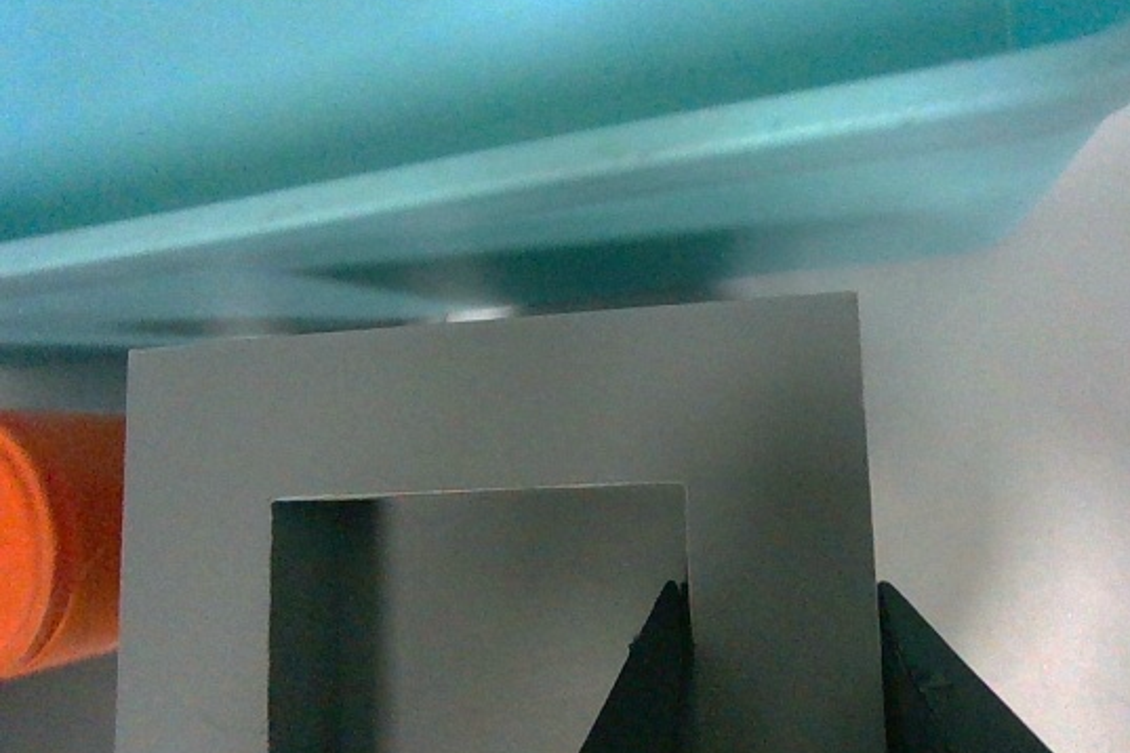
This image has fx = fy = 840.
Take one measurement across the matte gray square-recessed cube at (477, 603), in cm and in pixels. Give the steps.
Real size ≈ 8.6 cm
Edges: (123, 603), (874, 603)
Size in pixels = 874 - 123 = 751 px
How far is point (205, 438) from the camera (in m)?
0.098
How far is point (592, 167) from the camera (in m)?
0.090
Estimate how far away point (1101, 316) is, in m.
0.164
